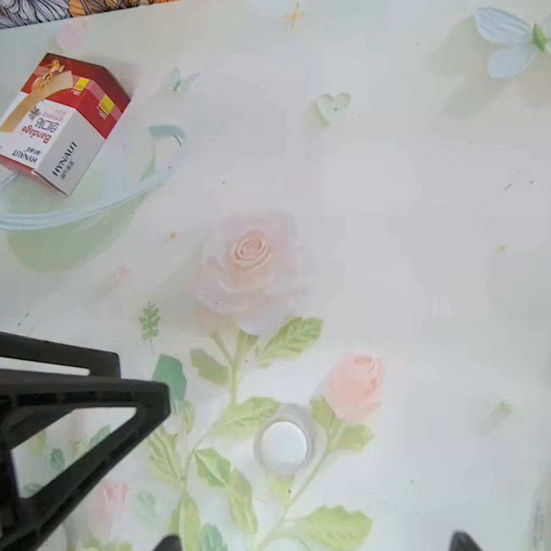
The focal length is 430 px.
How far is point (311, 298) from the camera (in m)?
0.356
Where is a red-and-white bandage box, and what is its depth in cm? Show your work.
Location: (65, 110)
Edge pixels: (23, 174), (96, 65)
Size in the image = √((96 - 23)² + (174 - 65)²) = 131 px
Real size ≈ 13.5 cm
Depth = focal length · real size / size in the image = 430 · 13.5 / 131 = 44.3 cm
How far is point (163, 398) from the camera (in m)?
0.184
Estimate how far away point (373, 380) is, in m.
0.321
